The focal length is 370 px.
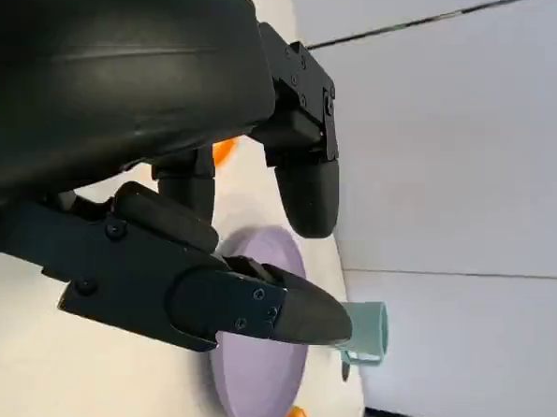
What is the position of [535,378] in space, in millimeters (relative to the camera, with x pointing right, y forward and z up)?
(438, 615, -290)

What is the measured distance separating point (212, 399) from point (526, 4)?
53.5 cm

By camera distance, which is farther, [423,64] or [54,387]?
[423,64]

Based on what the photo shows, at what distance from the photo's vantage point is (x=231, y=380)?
324 mm

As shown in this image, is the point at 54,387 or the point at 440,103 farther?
the point at 440,103

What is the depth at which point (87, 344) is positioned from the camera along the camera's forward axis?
8.30 inches

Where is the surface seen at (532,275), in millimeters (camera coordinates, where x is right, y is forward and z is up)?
(382, 547, -101)

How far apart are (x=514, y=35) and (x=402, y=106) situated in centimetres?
15.0

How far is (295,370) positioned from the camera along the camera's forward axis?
41.2cm

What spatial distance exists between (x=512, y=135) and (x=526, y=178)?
0.064 meters

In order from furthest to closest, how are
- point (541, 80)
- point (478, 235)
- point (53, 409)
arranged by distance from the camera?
point (478, 235)
point (541, 80)
point (53, 409)

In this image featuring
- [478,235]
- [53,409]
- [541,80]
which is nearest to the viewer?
[53,409]

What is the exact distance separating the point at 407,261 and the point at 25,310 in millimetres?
555

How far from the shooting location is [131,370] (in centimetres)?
23.7

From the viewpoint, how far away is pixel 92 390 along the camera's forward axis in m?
0.211

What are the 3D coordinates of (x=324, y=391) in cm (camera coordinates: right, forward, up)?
(7.0, 55.5, -27.9)

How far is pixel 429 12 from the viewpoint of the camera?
18.08 inches

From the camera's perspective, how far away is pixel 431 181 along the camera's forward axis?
21.54 inches

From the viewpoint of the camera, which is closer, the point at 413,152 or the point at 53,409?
the point at 53,409

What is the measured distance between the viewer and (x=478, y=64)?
1.518 feet

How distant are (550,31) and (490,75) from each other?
0.072 meters

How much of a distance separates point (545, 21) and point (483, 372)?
0.565 meters

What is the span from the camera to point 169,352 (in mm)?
270
